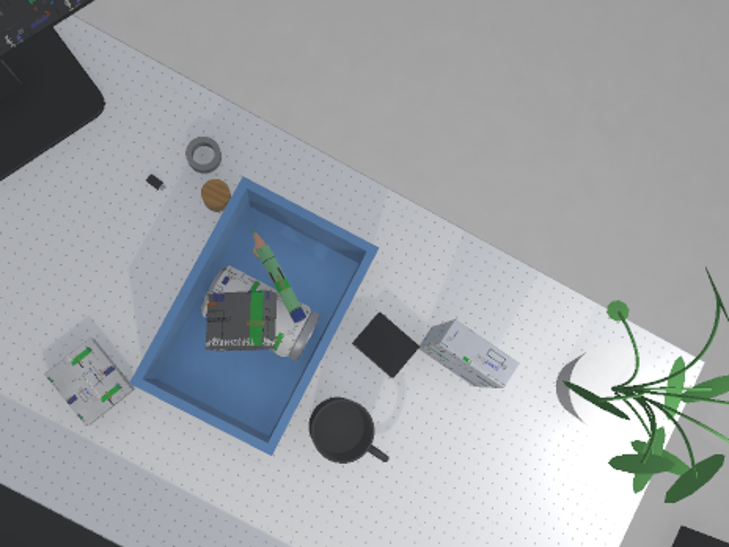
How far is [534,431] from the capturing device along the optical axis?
47.01 inches

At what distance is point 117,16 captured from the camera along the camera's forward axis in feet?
6.74

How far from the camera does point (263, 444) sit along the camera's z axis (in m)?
1.04

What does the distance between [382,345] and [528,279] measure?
0.24 metres

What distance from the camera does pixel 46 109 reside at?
46.12 inches

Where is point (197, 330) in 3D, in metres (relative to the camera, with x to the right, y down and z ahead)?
(-0.236, 0.081, 1.161)

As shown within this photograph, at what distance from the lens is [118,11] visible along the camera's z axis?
205.7 centimetres

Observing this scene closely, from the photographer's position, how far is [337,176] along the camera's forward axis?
1211 mm

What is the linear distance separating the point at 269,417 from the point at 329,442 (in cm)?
9.1

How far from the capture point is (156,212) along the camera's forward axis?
117.9cm

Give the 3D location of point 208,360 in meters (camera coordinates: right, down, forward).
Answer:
(-0.220, 0.123, 1.158)

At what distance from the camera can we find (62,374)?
43.78 inches

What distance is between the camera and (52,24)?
1061mm

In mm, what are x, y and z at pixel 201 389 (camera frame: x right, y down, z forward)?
(-228, 162, 1152)

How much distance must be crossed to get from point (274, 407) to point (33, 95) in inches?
21.86
